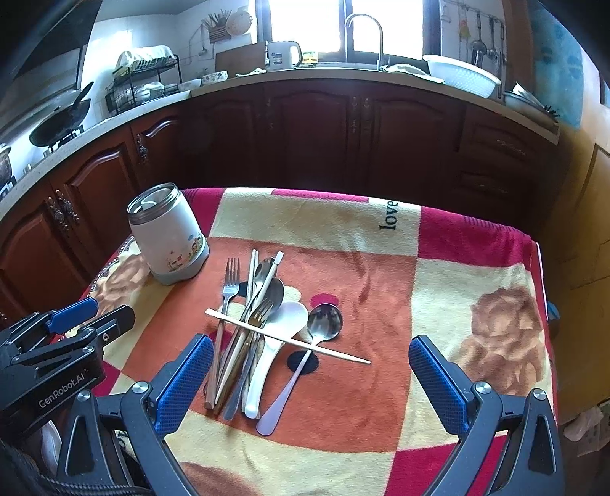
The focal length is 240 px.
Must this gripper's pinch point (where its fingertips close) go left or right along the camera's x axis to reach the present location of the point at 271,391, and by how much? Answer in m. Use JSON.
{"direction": "left", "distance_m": 0.038}

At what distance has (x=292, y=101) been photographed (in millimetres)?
785

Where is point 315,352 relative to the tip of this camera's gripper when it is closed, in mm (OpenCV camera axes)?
(7, 51, 116)

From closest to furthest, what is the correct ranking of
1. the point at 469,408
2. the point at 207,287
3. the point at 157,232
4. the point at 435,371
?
1. the point at 469,408
2. the point at 435,371
3. the point at 157,232
4. the point at 207,287

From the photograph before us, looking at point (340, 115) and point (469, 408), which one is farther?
point (340, 115)

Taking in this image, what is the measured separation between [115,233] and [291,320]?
2.847 ft

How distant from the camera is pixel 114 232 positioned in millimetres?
680

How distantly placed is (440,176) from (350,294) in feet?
2.80

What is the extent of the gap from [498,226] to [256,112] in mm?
997

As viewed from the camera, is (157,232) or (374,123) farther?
(374,123)

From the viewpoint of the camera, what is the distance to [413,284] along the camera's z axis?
0.983 feet

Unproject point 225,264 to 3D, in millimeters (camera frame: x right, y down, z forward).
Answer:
(-125, -11, 344)

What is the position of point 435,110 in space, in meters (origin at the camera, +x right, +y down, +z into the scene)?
(0.483, -0.607, 0.637)

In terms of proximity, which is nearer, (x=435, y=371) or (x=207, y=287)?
(x=435, y=371)

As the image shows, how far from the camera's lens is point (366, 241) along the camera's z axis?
0.34 meters

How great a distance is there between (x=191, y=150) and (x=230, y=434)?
1.25 m

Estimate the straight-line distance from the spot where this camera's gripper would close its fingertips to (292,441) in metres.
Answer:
0.14

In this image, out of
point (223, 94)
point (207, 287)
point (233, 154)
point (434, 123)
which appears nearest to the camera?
point (207, 287)

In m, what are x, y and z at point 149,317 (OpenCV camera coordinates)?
(-0.226, 0.066, 0.278)

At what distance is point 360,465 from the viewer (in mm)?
157

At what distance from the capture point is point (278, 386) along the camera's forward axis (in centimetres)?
22.0

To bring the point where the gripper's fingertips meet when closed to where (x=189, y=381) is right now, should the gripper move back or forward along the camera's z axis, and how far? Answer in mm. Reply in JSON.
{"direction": "back", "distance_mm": 46}

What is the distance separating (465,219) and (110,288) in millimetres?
632

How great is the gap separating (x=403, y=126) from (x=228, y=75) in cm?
111.1

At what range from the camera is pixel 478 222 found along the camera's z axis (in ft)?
1.02

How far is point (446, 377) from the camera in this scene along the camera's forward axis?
73 mm

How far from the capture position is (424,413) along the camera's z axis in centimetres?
18.4
